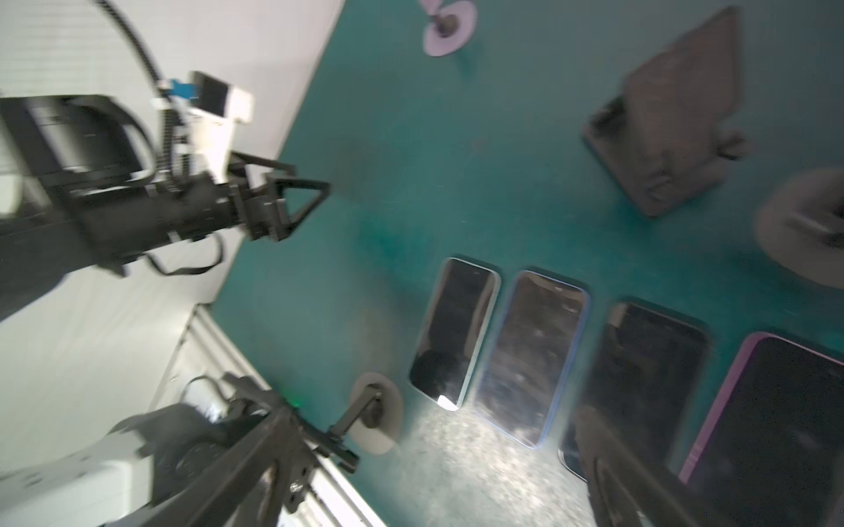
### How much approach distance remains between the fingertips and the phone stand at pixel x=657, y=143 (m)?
0.156 meters

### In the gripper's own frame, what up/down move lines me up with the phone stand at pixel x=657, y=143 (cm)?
6.0 centimeters up

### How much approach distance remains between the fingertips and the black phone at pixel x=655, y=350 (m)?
0.126 meters

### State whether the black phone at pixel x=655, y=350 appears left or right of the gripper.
right

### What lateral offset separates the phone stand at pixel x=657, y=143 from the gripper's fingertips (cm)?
16.0 centimeters to the right

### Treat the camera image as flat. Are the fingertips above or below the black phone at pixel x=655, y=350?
below

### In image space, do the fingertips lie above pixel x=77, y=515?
yes

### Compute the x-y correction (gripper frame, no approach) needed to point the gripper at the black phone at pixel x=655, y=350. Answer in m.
0.188 meters to the right, then 0.091 meters down

